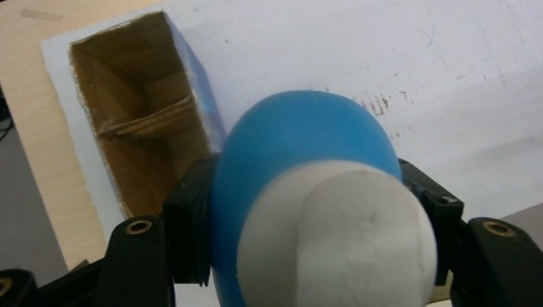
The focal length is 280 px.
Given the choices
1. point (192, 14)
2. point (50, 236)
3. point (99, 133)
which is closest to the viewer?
point (99, 133)

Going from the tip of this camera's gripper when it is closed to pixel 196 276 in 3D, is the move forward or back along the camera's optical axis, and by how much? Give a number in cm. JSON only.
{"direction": "back", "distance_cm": 3.6}

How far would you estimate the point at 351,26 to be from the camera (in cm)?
44.0

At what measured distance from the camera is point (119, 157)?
288 millimetres

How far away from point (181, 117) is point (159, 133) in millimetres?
57

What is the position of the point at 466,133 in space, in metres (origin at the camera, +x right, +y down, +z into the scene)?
(0.314, -0.033, 0.445)

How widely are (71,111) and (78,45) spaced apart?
21.2 cm

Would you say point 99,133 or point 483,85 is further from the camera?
point 483,85

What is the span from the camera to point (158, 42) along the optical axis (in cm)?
32.0

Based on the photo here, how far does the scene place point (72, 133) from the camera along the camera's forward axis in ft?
1.430

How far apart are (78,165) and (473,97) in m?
0.644

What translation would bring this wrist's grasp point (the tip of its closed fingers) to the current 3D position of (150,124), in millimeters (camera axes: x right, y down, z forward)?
(-141, -39, 188)

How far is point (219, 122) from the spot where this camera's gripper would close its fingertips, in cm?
29.9

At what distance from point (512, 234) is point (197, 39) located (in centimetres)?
45.2

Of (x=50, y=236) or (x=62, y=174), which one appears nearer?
(x=62, y=174)

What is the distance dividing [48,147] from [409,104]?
1.919 feet

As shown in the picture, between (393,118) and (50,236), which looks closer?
(393,118)

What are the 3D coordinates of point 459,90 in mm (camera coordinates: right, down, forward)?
(301, -103, 444)

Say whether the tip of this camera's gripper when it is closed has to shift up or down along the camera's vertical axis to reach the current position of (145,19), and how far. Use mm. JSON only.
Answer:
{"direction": "up", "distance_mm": 139}

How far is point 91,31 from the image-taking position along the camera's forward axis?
438 mm

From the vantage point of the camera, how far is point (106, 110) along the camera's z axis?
0.967ft

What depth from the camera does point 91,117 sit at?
0.877 feet

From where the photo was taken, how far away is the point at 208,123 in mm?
282

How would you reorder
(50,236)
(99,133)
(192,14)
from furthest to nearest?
1. (50,236)
2. (192,14)
3. (99,133)

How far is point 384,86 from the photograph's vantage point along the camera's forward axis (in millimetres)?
441

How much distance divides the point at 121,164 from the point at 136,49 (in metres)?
0.135

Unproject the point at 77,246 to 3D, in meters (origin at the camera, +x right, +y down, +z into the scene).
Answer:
(-0.315, 0.150, 0.447)
